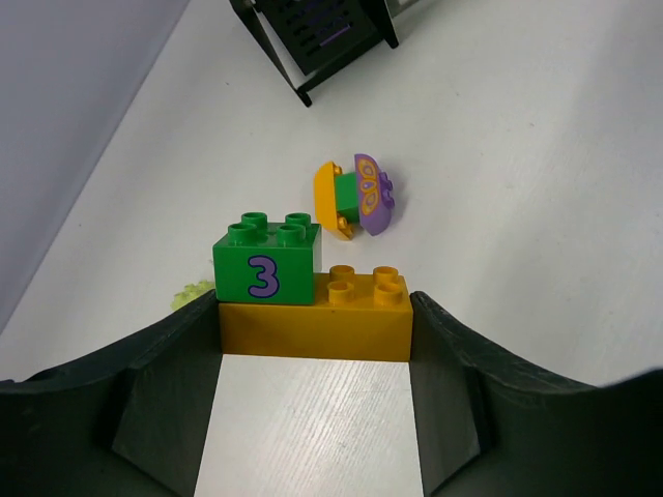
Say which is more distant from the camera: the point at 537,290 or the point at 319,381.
I'd go with the point at 319,381.
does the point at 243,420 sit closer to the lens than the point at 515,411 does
No
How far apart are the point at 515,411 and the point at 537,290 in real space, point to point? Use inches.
Estimated: 10.1 inches.
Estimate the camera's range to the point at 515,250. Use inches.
Maybe 11.7 inches.
